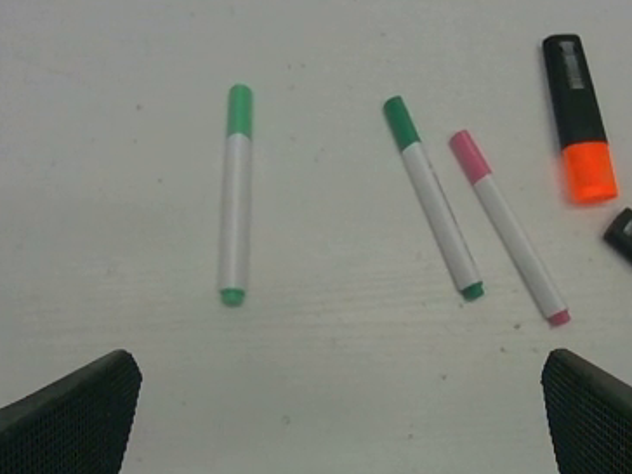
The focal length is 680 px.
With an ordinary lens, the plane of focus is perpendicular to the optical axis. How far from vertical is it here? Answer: around 73 degrees
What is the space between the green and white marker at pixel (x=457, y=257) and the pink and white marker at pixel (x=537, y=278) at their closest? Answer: around 1.7 centimetres
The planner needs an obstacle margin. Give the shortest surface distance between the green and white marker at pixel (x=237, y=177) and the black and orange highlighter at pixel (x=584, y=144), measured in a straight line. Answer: around 17.1 centimetres
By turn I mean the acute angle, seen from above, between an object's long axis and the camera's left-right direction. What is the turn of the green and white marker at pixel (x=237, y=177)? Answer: around 90 degrees
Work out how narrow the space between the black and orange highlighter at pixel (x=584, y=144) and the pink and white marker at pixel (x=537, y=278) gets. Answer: around 3.6 centimetres
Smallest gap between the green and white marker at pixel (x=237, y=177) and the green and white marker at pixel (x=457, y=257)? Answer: around 7.4 centimetres
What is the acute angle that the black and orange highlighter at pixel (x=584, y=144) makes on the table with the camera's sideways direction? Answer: around 83 degrees
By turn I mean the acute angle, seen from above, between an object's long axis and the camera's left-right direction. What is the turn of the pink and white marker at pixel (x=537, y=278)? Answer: around 64 degrees
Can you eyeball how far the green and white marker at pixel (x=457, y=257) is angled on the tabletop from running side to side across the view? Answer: around 69 degrees
